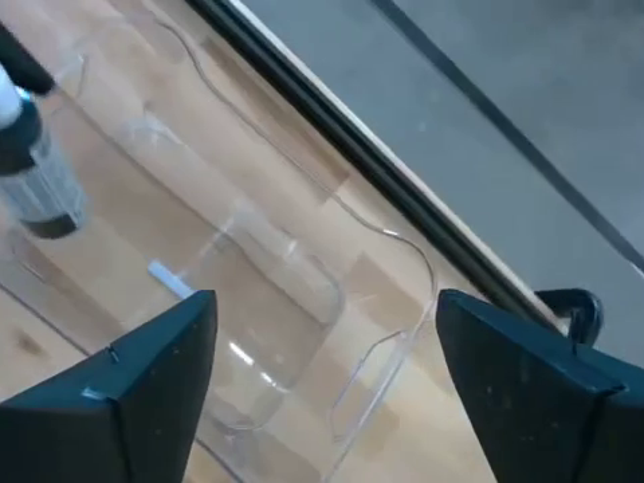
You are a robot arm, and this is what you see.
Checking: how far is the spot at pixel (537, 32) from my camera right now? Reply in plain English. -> About 186.5 cm.
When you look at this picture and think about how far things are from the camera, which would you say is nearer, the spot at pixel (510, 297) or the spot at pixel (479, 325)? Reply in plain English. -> The spot at pixel (479, 325) is in front.
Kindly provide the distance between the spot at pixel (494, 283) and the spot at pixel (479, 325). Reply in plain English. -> It's about 34.9 cm.
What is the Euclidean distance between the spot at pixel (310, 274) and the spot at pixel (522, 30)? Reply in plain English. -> Close to 191.4 cm.
